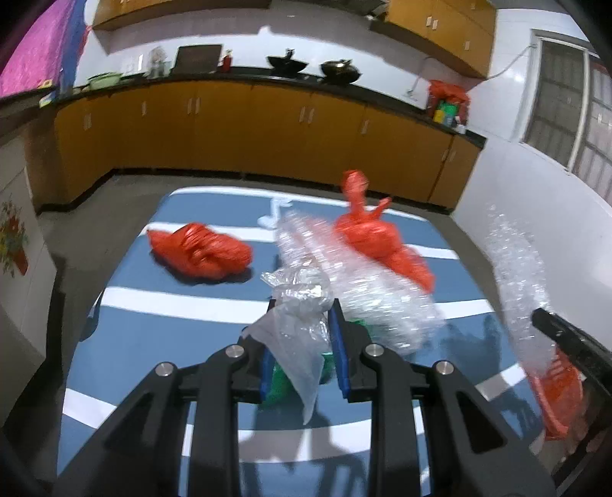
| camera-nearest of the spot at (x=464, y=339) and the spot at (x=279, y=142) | The spot at (x=464, y=339). |
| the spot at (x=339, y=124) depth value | 1.39 m. |
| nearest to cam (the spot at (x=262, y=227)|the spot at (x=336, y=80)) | The spot at (x=262, y=227). |
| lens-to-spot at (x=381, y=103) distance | 1.30 m. |
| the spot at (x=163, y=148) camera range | 1.33 m. |
